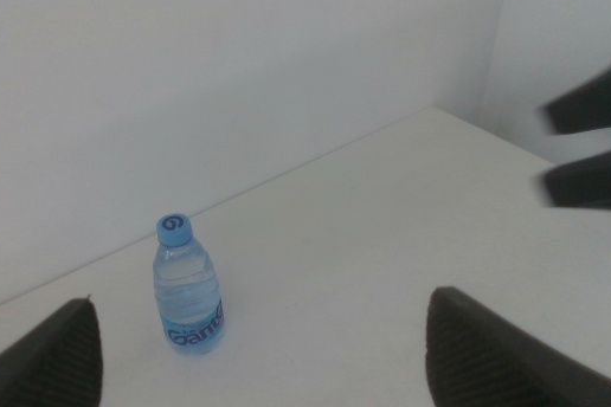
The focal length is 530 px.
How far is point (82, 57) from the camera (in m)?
0.55
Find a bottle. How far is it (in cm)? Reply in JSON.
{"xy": [185, 283], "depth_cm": 49.9}
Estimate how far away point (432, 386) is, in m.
0.12
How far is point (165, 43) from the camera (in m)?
0.59
